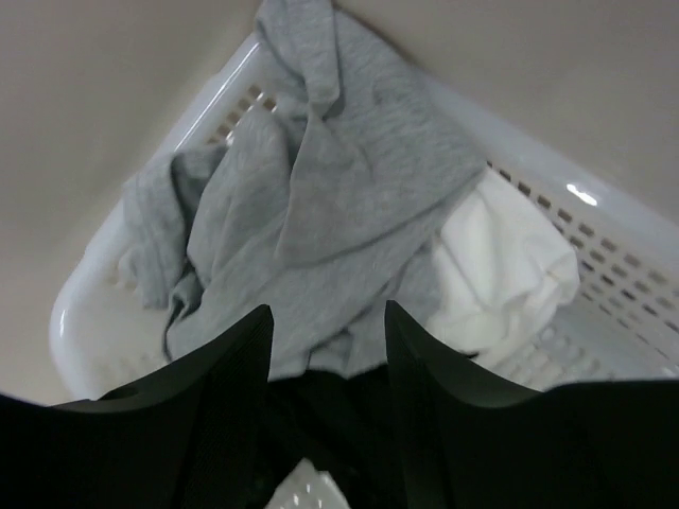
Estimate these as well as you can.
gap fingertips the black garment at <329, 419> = 114 mm
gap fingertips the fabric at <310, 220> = 62 mm
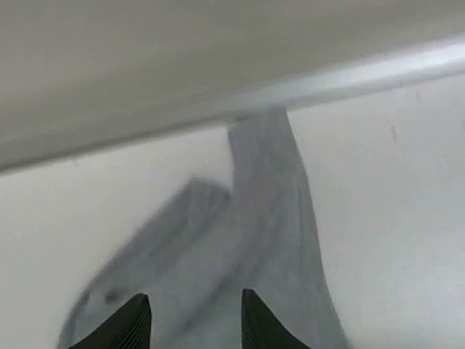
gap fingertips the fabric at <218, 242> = 222 mm
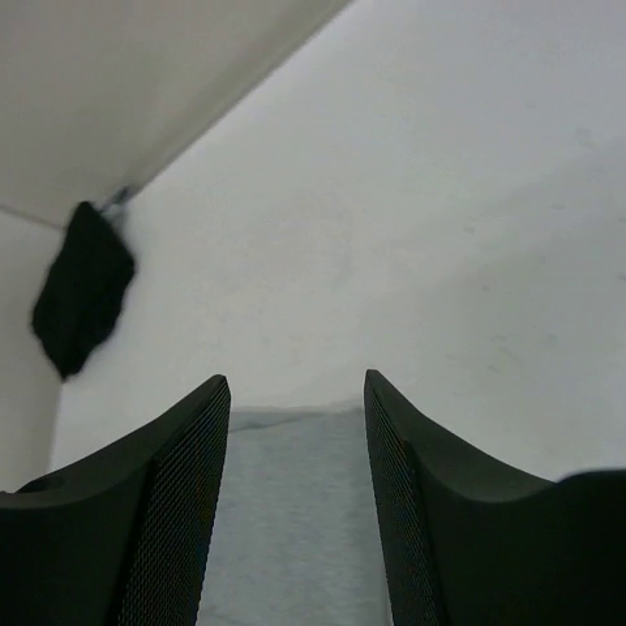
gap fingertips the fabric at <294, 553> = 245 mm
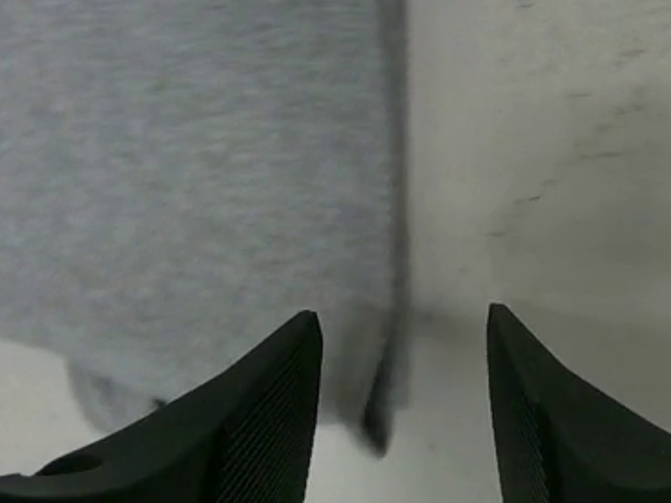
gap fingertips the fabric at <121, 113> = 114 mm
